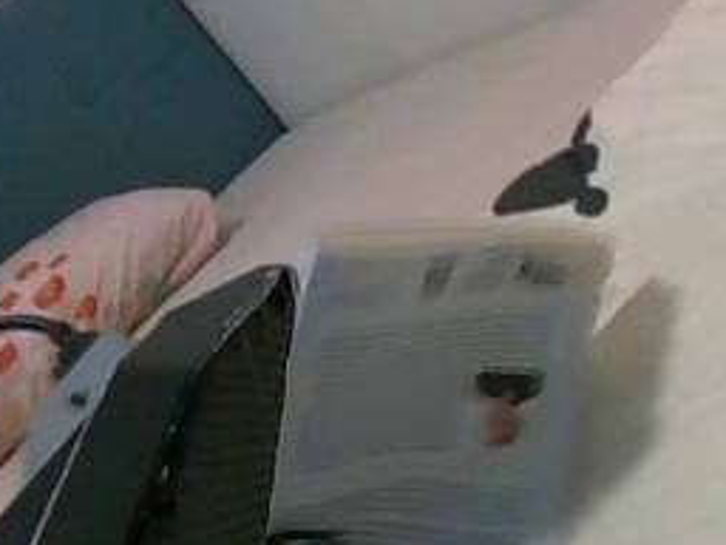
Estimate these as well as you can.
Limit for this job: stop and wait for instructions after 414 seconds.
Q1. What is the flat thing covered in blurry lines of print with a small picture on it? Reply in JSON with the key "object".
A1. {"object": "printed page"}

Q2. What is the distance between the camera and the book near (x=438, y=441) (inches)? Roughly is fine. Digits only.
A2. 17

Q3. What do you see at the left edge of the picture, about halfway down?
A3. Pink fabric with reddish spots

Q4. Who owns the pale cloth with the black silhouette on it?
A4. Can't tell from the photo

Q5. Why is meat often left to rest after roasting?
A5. Resting lets the juices settle back through the meat, so fewer run out when it is cut.

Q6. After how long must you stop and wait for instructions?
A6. 414 seconds

